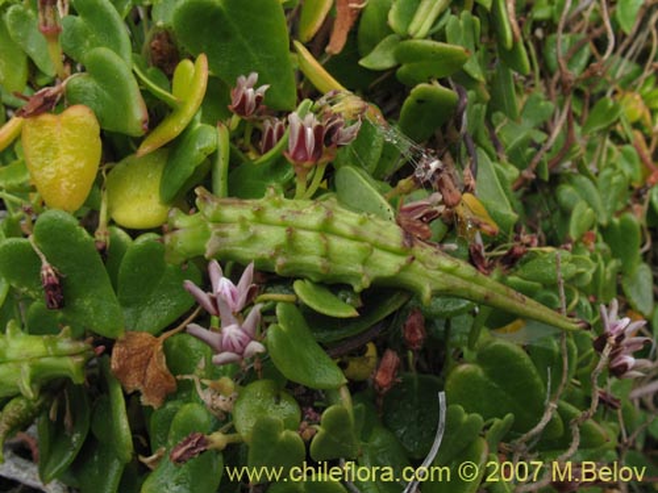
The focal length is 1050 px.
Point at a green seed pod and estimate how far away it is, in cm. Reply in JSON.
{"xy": [334, 251], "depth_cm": 14.0}
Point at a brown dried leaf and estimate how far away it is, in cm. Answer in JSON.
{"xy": [142, 367], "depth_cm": 14.5}
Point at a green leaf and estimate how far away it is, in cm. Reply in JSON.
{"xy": [79, 274], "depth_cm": 14.3}
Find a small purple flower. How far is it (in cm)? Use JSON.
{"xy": [621, 343], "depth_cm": 16.6}
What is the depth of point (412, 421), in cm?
15.4
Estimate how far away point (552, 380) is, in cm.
16.3
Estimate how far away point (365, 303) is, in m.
0.145
